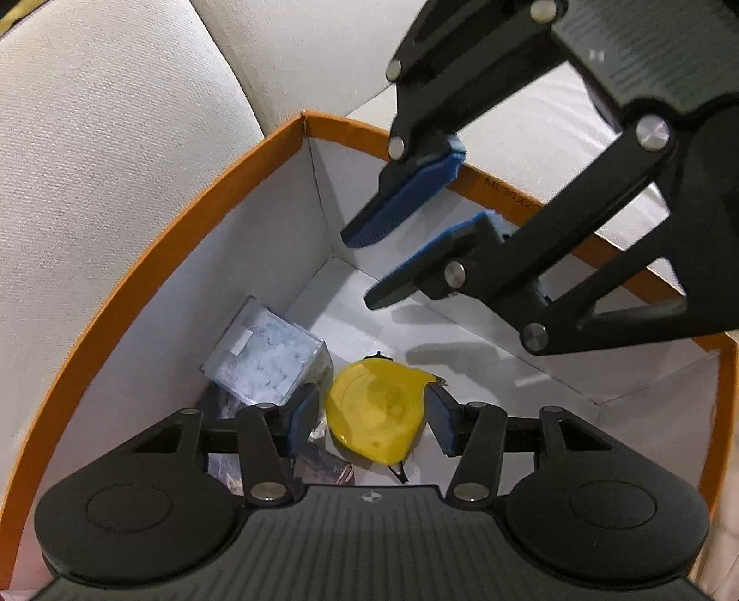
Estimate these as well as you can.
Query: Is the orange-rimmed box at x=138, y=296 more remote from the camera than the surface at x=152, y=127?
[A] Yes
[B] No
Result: B
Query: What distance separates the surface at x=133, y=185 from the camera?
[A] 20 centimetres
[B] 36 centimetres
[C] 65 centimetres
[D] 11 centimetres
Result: A
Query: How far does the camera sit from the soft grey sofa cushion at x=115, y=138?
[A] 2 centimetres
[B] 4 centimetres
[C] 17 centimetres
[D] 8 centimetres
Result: C
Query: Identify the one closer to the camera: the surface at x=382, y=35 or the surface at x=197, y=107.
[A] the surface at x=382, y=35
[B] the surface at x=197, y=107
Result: B
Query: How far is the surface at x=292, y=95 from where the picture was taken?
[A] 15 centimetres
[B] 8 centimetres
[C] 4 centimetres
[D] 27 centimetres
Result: D
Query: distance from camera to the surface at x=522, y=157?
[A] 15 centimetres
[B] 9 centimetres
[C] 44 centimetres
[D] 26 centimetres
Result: D
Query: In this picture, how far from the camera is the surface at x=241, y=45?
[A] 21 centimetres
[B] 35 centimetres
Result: A
